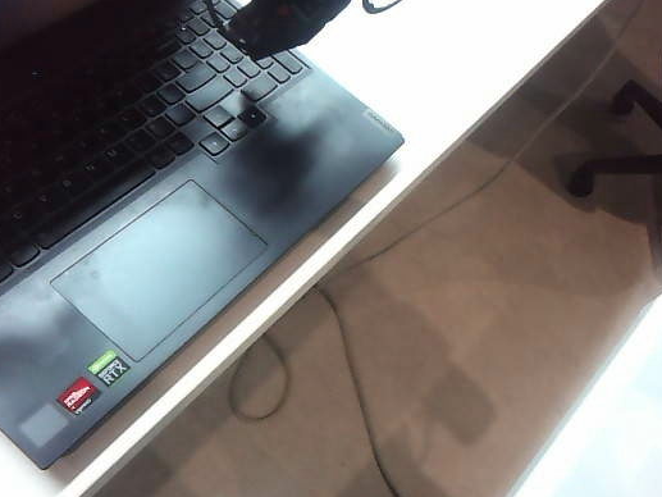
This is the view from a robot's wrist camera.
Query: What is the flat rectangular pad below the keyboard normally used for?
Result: Moving the cursor and clicking
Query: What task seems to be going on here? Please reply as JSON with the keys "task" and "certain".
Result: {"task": "unclear; the camera is looking down over the edge of a desk, with no obvious action under way", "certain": false}
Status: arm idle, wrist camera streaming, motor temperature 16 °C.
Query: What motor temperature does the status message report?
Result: 16 °C
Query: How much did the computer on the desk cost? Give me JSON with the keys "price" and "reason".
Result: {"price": null, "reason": "the photo can't show what it cost"}
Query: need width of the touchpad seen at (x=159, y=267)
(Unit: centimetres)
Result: about 7.4 cm
